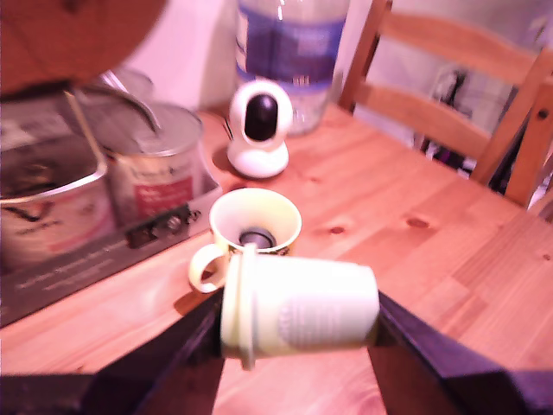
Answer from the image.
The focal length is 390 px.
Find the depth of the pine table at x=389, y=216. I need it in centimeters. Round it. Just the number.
49

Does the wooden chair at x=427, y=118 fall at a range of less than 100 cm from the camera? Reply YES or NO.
YES

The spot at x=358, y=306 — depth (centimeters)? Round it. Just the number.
11

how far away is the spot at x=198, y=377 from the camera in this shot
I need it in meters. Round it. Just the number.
0.10

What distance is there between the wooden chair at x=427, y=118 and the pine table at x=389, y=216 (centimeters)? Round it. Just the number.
25

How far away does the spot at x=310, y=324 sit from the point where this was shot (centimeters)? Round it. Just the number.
11

